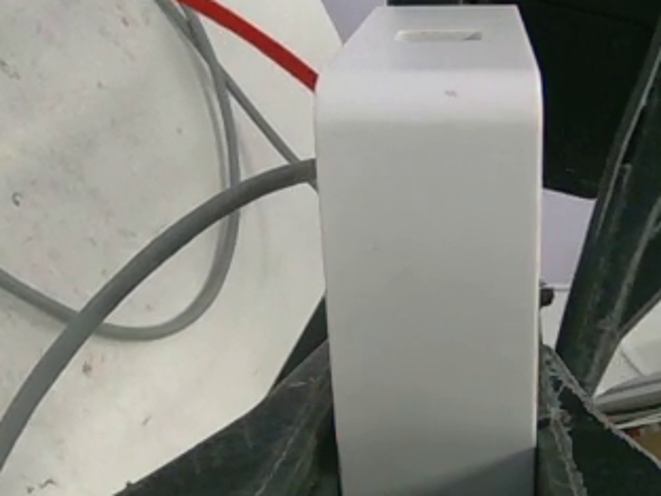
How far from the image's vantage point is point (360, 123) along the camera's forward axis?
0.290 ft

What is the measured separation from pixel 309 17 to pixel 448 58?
0.668 meters

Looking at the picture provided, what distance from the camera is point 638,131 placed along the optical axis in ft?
0.568

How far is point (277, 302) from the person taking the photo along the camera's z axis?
0.590 m

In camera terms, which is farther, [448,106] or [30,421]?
[30,421]

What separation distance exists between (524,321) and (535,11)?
133mm

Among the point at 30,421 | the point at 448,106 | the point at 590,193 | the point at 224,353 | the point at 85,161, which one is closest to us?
the point at 448,106

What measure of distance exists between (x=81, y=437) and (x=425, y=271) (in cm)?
36.3

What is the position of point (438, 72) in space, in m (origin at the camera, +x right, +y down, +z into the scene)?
(0.011, -0.018, 0.091)

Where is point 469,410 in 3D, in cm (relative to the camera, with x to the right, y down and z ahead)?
(1.5, 1.8, 9.8)

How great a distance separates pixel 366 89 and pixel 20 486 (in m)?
0.348

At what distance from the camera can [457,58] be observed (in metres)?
0.098

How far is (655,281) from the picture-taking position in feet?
0.673

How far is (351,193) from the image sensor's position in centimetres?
9.1

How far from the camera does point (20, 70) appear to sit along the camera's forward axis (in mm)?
459

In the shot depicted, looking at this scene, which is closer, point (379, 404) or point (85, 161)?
point (379, 404)

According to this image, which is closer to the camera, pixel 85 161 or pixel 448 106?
pixel 448 106

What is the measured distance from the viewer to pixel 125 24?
0.539 metres

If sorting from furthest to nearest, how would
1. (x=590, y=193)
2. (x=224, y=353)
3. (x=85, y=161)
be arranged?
(x=224, y=353)
(x=85, y=161)
(x=590, y=193)

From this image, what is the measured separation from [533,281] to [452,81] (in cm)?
2.2

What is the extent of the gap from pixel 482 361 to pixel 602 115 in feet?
0.451

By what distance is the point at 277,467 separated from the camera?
9.1 cm

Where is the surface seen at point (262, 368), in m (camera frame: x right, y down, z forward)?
(-0.038, 0.072, 0.558)
